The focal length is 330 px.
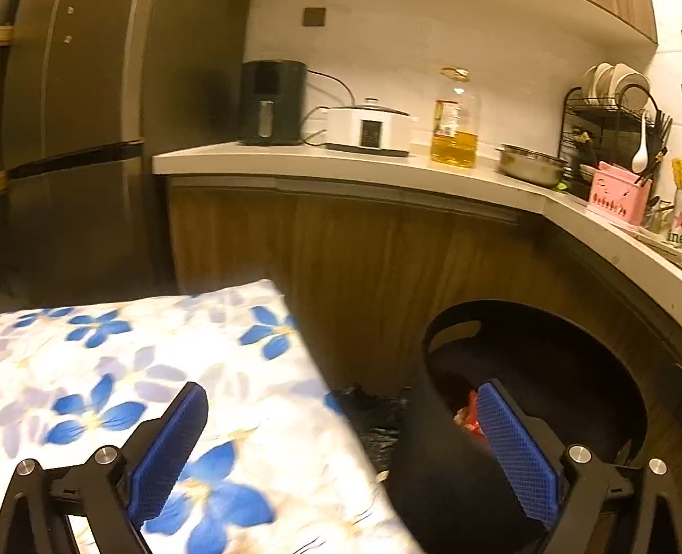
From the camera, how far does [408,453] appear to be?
0.765 ft

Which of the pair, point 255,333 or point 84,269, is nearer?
point 255,333

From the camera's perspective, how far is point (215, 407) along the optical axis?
0.856 feet

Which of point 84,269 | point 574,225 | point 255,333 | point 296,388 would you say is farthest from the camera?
point 84,269

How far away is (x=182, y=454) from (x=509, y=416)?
0.329 ft

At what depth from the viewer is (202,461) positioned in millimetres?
203

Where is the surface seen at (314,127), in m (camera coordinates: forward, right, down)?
(1.115, -0.096, -0.549)

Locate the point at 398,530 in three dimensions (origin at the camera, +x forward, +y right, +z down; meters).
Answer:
(0.178, 0.041, 0.179)

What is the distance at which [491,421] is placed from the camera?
3.71 inches

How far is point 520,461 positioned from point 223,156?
0.79m

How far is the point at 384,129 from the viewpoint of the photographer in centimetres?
87.4

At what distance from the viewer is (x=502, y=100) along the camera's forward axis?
103.9cm

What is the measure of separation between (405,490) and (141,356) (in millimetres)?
295

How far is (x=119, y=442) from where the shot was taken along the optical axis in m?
0.19

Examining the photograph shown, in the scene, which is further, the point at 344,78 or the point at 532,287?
the point at 344,78

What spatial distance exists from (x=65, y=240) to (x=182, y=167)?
0.45 metres

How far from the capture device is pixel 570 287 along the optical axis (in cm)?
55.1

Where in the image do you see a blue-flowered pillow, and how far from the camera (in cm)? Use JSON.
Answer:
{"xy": [93, 389], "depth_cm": 23.2}
